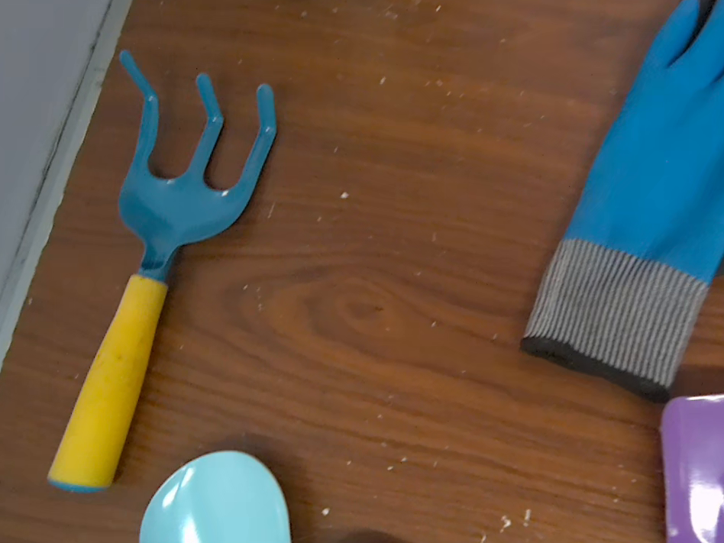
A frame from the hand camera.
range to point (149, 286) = 310 millimetres.
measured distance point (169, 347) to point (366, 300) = 110 millimetres.
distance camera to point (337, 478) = 265 millimetres.
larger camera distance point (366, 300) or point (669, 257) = Point (366, 300).
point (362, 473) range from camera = 262 millimetres.
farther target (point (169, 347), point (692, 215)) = Point (169, 347).
